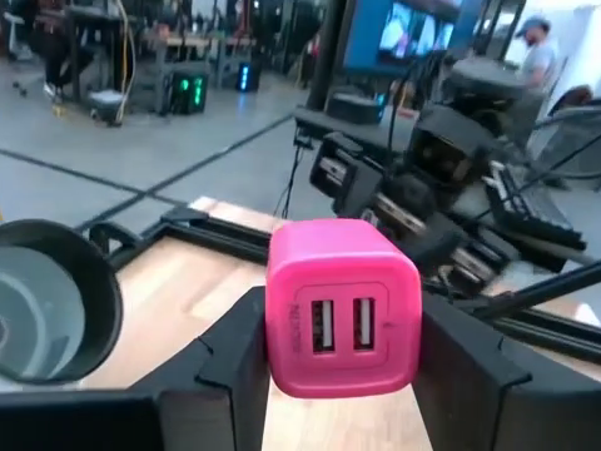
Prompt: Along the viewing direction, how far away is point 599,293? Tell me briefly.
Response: Approximately 2.51 metres.

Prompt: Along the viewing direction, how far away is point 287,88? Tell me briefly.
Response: Approximately 5.86 metres.

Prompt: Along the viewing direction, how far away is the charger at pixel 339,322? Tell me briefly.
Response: Approximately 0.08 metres.

